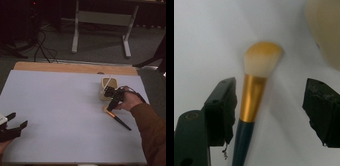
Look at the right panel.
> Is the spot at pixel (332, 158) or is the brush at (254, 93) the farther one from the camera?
spot at pixel (332, 158)
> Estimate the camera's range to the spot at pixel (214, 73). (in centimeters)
15.3
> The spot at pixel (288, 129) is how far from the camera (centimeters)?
17.3
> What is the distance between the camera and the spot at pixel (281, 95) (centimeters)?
16.3
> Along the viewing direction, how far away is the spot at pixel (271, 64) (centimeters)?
13.9
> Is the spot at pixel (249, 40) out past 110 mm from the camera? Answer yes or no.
yes
